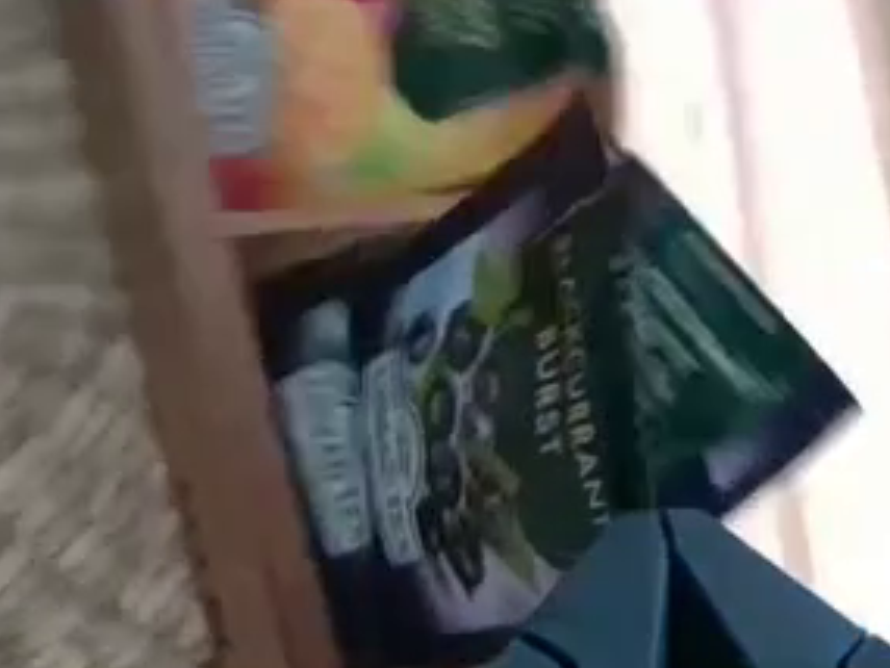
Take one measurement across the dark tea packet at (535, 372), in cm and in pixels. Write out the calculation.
True size: about 8.6 cm
Endpoints: (306, 513), (727, 256)
Size in pixels = sqrt((727 - 306)^2 + (513 - 256)^2) = 493 px
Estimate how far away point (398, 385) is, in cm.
17.4
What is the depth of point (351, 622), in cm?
17.7
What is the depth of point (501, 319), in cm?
16.5
